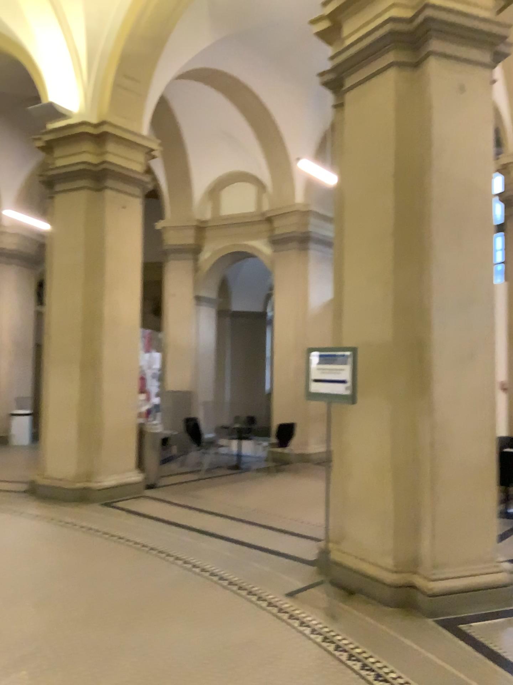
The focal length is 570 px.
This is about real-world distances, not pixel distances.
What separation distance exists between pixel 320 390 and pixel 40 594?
2.46 m

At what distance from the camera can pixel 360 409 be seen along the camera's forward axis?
176 inches

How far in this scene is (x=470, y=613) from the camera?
12.6ft

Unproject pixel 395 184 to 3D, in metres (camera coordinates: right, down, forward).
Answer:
(1.02, -1.16, 4.26)

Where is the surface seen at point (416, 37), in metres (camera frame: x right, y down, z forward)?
(1.18, -2.24, 4.25)

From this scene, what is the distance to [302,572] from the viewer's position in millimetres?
4543

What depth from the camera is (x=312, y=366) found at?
423cm

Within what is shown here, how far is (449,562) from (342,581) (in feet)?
2.68

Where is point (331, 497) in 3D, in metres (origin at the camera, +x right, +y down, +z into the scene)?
(0.61, 1.29, 4.73)

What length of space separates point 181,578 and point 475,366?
2711mm

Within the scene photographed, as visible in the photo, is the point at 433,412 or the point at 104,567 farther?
the point at 104,567

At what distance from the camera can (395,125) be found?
14.1 feet

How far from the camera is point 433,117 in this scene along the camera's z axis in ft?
13.7

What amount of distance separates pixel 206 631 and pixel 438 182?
3.42m

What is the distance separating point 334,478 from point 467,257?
6.70 ft

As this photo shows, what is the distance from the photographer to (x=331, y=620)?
3730 millimetres

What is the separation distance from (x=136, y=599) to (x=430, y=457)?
2279 mm

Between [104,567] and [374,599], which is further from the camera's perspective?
[104,567]

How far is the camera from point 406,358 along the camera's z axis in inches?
164

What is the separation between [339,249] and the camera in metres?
4.77
